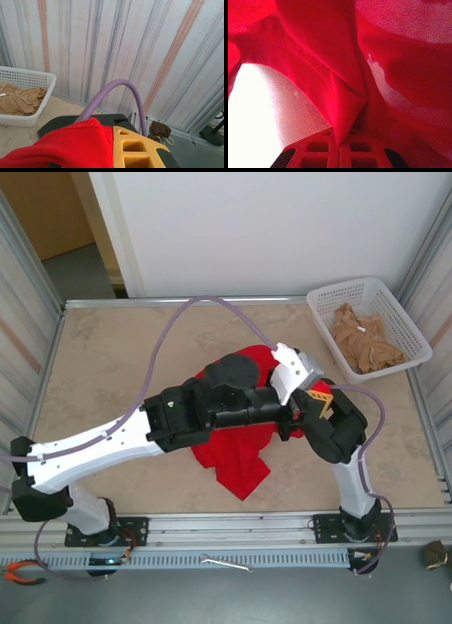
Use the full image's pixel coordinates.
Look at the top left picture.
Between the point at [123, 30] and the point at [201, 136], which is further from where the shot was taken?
The point at [201, 136].
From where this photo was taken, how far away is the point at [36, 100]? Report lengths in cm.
57.7 cm.
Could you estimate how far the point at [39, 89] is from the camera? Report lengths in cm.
63.2 cm.
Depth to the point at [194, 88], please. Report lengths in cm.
54.6 cm.
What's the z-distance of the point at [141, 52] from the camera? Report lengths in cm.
52.1 cm.
